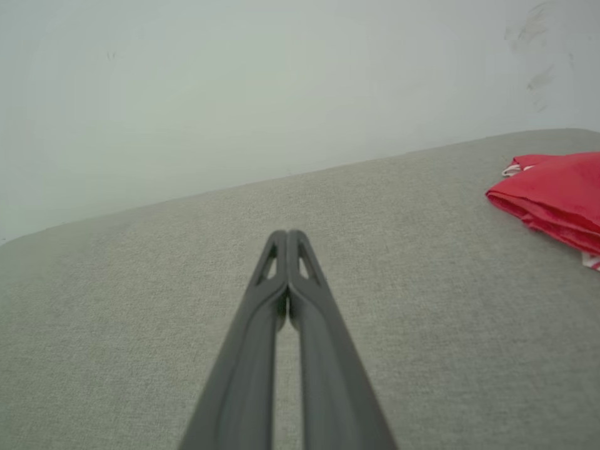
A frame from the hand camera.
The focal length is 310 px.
How much more remote from the camera is the spot at pixel 375,242 than the spot at pixel 282,425? Answer in cm. Use a full sentence. -> How much farther the spot at pixel 375,242 is than the spot at pixel 282,425 from the camera: 10.7 cm.
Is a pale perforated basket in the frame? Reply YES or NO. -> NO.
Which is closest to the camera between the spot at pixel 67,85 and the spot at pixel 450,185? Use a full sentence. -> Of the spot at pixel 67,85 and the spot at pixel 450,185, the shallower in depth is the spot at pixel 450,185.
